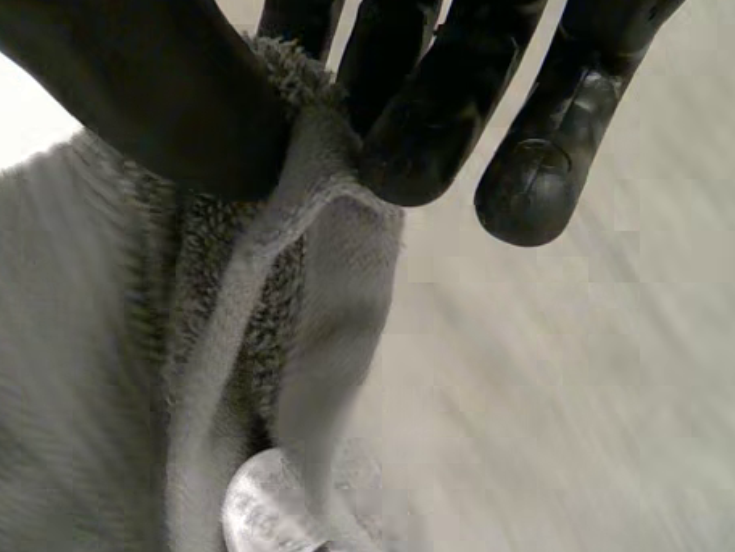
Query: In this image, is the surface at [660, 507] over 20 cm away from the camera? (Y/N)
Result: Y
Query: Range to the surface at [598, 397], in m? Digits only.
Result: 0.558
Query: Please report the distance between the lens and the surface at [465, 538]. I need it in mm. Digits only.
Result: 608
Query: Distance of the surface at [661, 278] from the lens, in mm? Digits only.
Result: 532
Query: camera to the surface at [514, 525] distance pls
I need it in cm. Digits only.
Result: 59.3
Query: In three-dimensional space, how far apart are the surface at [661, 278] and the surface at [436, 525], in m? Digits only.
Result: 0.303
